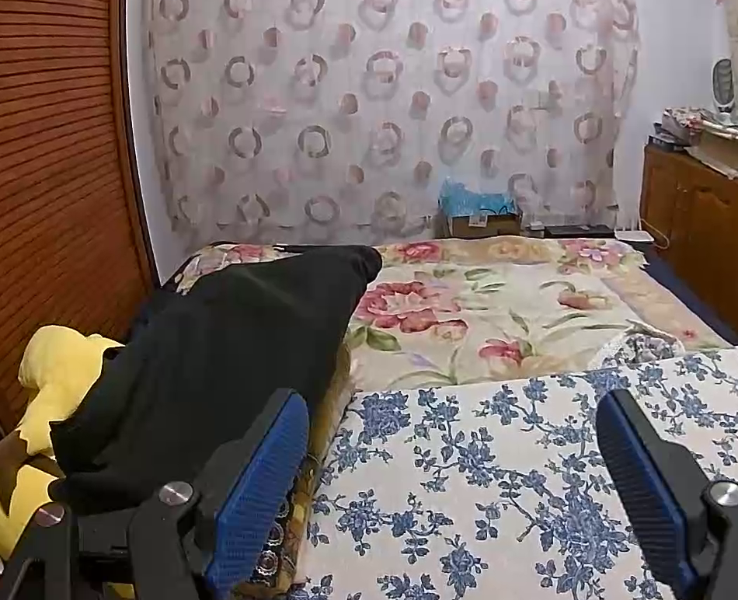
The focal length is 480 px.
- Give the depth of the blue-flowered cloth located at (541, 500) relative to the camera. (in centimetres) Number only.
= 31.2
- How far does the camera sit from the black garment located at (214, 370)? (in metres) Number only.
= 0.311
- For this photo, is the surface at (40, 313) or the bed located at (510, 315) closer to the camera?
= surface at (40, 313)
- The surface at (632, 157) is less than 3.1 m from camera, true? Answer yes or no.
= yes
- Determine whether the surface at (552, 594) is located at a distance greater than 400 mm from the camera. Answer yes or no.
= no
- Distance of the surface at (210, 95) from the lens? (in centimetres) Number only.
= 185.1
